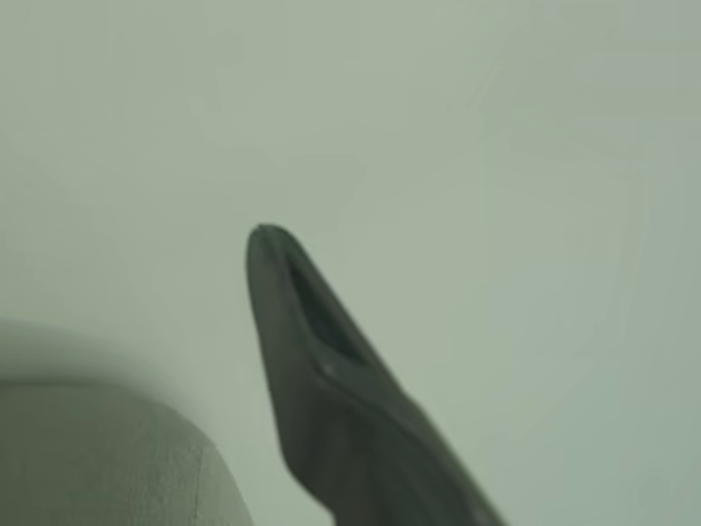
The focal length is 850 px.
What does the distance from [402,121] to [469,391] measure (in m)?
0.289

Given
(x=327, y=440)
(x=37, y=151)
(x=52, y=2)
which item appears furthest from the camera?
(x=37, y=151)

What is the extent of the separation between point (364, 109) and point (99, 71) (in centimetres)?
18.7

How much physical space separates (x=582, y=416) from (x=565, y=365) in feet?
0.216

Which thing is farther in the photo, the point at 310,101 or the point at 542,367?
the point at 542,367

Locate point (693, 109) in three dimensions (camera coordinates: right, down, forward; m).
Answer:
(0.214, -0.101, 0.628)

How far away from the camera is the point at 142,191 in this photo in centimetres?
64.5

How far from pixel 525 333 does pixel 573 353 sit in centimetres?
4.5

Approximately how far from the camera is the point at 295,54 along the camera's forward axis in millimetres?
581

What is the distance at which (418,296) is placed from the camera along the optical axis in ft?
2.407

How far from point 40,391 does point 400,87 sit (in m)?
0.430

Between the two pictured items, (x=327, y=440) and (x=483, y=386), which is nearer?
(x=327, y=440)

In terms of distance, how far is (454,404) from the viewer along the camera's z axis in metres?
0.817

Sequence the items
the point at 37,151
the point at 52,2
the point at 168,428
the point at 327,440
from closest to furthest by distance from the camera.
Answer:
1. the point at 327,440
2. the point at 52,2
3. the point at 37,151
4. the point at 168,428

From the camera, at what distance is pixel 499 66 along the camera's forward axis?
600 mm

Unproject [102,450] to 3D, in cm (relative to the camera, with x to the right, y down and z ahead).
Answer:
(-20.2, 16.3, 70.2)

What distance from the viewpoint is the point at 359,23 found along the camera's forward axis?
0.570 metres

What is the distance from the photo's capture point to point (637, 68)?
607 millimetres

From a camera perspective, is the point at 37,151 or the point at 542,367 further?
the point at 542,367

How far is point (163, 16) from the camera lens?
1.808 feet

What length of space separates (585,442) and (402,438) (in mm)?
803

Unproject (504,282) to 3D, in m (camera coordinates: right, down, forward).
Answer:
(0.115, 0.014, 0.725)

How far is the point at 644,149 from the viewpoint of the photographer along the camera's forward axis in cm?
64.8
